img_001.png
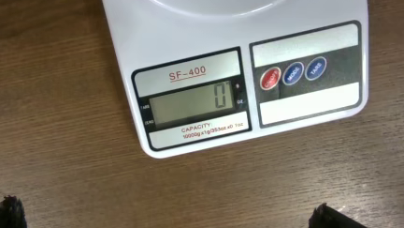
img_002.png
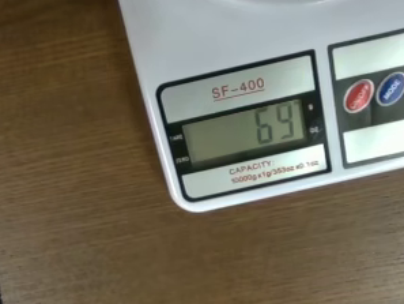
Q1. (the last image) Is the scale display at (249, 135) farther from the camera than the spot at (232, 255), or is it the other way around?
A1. the spot at (232, 255)

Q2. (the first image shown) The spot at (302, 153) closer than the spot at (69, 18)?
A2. no

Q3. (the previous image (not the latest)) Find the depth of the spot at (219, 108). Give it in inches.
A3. 7.8 inches

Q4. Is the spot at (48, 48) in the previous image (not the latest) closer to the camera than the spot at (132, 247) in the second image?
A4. yes

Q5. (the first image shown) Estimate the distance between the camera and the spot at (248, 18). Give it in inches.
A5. 7.1 inches

